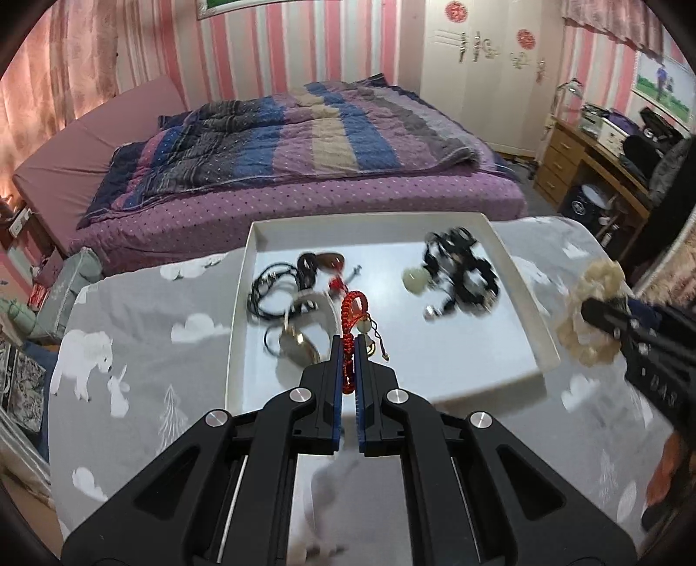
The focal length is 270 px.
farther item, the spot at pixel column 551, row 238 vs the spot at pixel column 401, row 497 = the spot at pixel column 551, row 238
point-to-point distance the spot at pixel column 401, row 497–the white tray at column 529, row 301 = 25.1 cm
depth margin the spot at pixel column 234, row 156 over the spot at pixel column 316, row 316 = 73.4 cm
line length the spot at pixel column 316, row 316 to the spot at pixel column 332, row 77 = 266.5 cm
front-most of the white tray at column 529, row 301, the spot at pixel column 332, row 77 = the white tray at column 529, row 301
